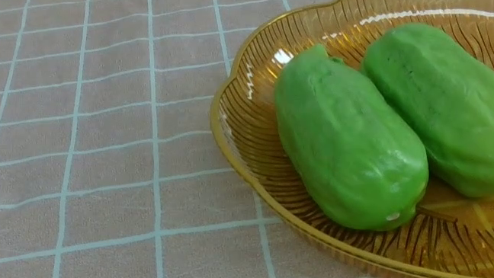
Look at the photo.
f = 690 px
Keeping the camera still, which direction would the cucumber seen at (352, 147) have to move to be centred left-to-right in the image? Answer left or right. Left
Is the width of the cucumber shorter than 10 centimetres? Yes
